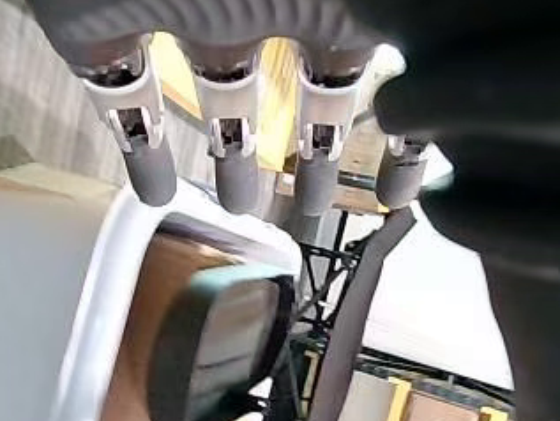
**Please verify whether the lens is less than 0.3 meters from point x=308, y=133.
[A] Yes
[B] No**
A

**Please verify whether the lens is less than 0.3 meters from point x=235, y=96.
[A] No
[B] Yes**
B

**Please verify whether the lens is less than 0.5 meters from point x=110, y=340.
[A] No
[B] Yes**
B

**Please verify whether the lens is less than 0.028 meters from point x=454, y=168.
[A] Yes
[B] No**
B

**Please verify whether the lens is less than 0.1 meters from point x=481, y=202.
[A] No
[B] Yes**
B

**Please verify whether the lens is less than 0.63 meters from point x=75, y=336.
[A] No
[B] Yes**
B

